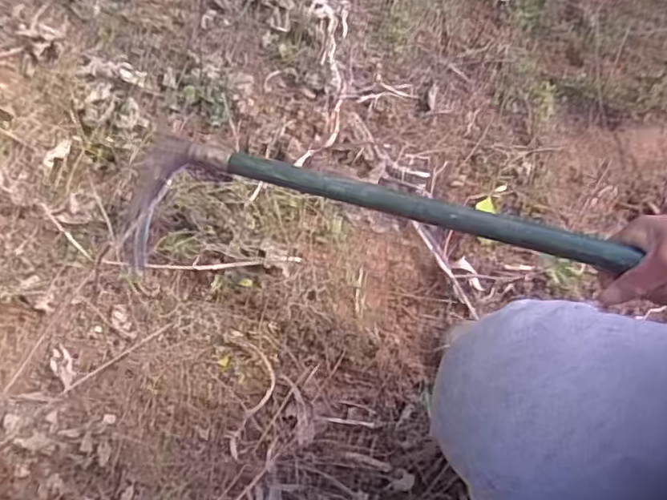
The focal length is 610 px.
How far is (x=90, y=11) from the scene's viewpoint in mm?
884

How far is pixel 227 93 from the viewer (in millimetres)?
809

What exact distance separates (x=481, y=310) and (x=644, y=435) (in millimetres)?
438

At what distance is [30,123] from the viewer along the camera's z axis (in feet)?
2.736

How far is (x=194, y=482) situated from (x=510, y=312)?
48.4 cm

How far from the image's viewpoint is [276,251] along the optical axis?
30.66 inches

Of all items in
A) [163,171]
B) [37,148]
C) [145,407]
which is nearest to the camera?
[163,171]

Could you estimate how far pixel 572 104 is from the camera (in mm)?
858

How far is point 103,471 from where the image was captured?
725mm

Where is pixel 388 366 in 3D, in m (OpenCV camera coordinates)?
(0.069, 0.147, 0.763)

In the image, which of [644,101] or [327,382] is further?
[644,101]

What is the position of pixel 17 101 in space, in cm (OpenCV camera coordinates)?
(-43.3, -20.4, 85.0)

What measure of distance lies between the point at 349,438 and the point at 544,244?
0.355 m

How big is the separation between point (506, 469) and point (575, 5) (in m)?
0.772

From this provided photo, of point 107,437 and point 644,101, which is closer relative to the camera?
point 107,437

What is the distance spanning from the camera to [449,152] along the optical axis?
2.738 ft

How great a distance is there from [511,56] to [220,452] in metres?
0.668

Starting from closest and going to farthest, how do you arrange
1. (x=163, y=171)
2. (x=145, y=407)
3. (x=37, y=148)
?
(x=163, y=171) → (x=145, y=407) → (x=37, y=148)

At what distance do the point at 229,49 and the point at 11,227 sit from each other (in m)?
0.371

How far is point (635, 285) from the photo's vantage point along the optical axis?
18.99 inches

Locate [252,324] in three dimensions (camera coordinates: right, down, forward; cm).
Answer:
(-10.2, 9.3, 76.8)

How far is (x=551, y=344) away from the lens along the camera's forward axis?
366 mm

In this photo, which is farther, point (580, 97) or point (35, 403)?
point (580, 97)
